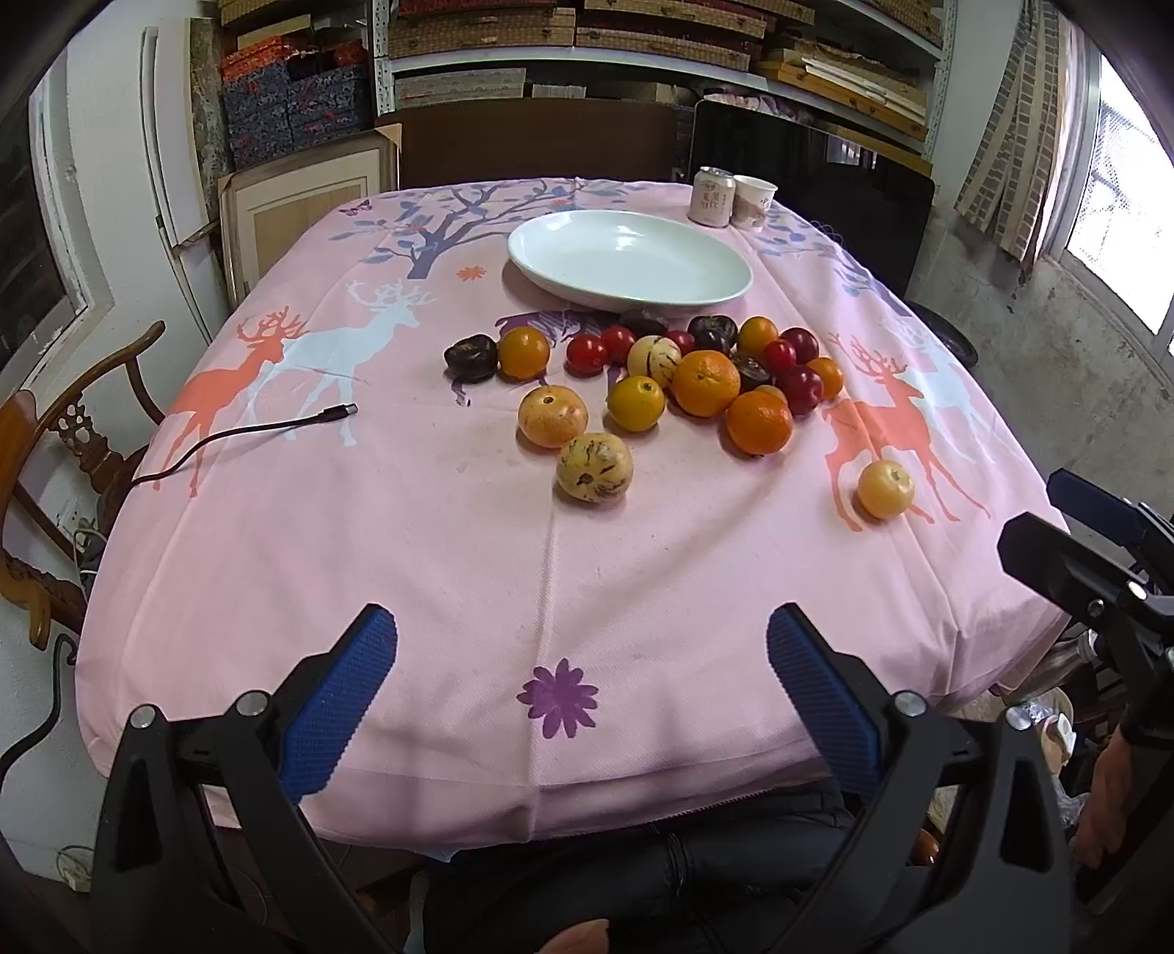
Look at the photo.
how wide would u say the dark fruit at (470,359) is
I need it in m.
approx. 0.038 metres
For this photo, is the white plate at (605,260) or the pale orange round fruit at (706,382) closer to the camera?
the pale orange round fruit
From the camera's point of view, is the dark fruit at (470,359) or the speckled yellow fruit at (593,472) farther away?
the dark fruit
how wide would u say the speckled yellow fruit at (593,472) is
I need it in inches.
approx. 1.6 inches
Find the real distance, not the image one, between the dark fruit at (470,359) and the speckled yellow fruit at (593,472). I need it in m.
approx. 0.141 metres
